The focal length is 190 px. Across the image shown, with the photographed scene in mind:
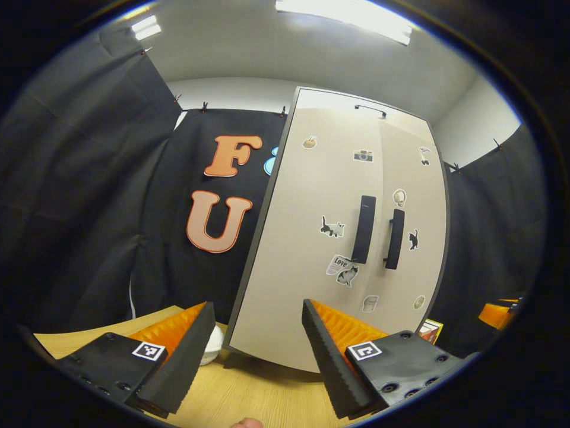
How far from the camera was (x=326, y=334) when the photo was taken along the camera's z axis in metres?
0.09

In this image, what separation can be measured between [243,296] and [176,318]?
363mm

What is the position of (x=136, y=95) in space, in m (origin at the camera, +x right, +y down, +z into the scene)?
(-0.714, -0.703, 0.546)

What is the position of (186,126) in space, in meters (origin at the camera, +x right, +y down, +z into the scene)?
(-0.651, -0.694, 1.044)

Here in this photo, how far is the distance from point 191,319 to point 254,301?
0.35m

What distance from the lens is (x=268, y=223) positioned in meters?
0.45

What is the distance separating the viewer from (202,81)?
6.408ft

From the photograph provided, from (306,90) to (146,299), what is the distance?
1.36 meters

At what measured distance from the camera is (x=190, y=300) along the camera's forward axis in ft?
2.71

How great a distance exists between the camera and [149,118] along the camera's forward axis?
73.7 centimetres

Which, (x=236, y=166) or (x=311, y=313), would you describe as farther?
(x=236, y=166)

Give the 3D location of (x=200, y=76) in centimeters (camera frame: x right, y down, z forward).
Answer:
(-121.1, -250.5, 203.7)

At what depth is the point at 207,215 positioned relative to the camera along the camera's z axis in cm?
90.4

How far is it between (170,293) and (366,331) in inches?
43.12

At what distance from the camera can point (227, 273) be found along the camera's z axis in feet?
2.83

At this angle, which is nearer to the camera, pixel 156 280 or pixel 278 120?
pixel 156 280

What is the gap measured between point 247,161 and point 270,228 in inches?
26.46

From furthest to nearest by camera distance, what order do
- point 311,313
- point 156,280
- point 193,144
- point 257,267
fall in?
point 193,144 > point 156,280 > point 257,267 > point 311,313

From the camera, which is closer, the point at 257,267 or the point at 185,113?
the point at 257,267

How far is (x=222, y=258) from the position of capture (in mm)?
876

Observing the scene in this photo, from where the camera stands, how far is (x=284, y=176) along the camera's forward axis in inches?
18.71

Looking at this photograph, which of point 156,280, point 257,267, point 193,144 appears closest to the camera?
point 257,267

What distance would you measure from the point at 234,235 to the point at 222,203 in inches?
7.57
